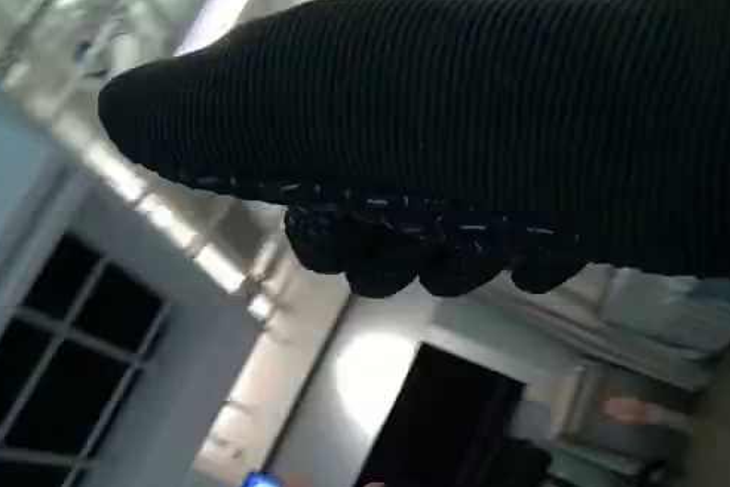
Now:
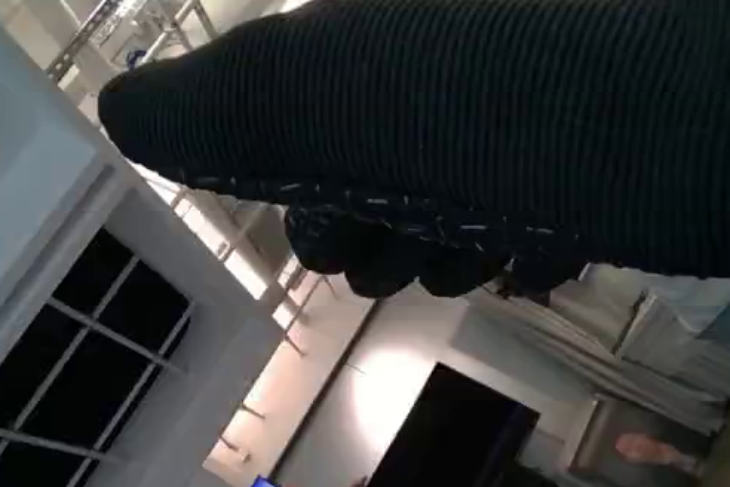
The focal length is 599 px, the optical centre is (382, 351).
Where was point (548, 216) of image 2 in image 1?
on the gripper
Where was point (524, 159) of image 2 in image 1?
on the gripper
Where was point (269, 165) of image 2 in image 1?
on the gripper
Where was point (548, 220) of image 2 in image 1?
on the gripper
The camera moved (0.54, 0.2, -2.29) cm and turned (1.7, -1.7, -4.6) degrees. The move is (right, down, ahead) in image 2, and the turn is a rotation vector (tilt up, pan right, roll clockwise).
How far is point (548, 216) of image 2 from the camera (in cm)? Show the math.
Match in image 1: it moves with the camera, so can't triangulate
Depth ≈ 6.7 cm
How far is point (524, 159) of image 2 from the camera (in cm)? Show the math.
Match in image 1: it moves with the camera, so can't triangulate
Depth ≈ 6.5 cm
